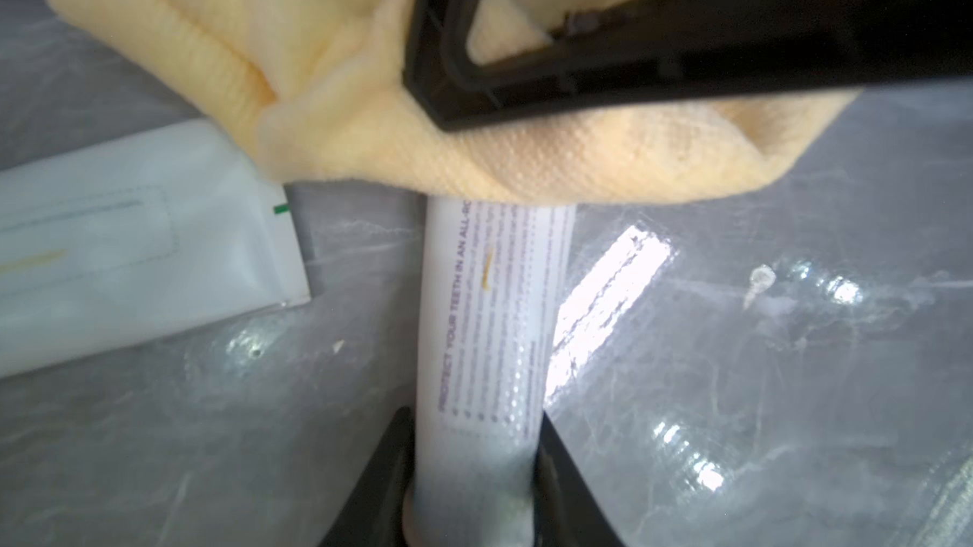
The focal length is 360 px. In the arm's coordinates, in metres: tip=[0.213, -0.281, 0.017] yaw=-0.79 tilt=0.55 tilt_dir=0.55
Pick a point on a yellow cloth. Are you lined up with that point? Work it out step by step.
Yellow cloth: at (254, 0)
Going straight down, the gripper lands at: (472, 425)
Gap right in the picture ≈ -0.049 m
Gap up in the picture ≈ 0.094 m
Picture right, in the arm's axes = (cos(yaw), sin(yaw)) = (cos(-0.79), sin(-0.79)) = (0.704, -0.710)
Picture up, in the arm's axes = (-sin(yaw), cos(yaw)) = (0.710, 0.704)
Move = gap right · picture right + gap up · picture up = -0.049 · (0.704, -0.710) + 0.094 · (0.710, 0.704) = (0.032, 0.101) m
New position = tip + move = (0.213, -0.281) + (0.032, 0.101) = (0.245, -0.180) m
Distance to move = √(0.032² + 0.101²) = 0.106 m
Lined up (within 0.02 m)? 0.106 ≥ 0.02, so no
